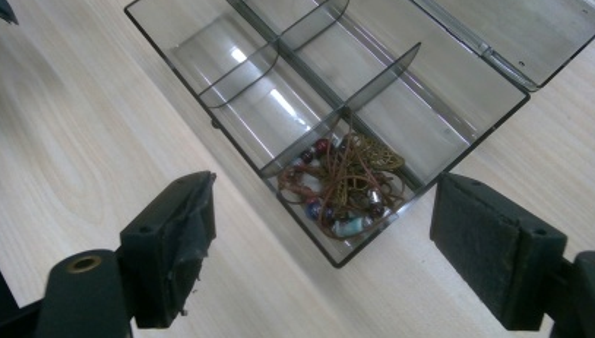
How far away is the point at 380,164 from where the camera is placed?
16.2 centimetres

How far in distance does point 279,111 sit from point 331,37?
0.207 feet

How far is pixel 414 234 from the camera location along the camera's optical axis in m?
0.18

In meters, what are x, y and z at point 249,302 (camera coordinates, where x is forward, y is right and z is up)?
(0.174, -0.027, -0.073)

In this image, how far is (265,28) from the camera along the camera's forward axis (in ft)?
0.72

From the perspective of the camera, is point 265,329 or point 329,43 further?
point 329,43

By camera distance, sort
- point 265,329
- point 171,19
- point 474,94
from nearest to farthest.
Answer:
1. point 265,329
2. point 474,94
3. point 171,19

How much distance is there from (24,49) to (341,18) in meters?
0.23

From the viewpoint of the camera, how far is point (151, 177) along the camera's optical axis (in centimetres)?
19.6

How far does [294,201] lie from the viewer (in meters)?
0.18

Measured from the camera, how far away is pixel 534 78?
0.657 ft

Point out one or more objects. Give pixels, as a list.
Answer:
- tangled beaded cord necklace [345, 185]

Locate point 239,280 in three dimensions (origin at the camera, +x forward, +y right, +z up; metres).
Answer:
(0.177, -0.033, -0.062)

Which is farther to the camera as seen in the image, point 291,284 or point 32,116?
point 32,116

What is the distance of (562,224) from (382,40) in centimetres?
15.2

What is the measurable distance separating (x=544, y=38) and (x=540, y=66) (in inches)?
0.82

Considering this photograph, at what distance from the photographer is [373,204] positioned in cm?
16.2

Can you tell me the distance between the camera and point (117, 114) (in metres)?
0.21
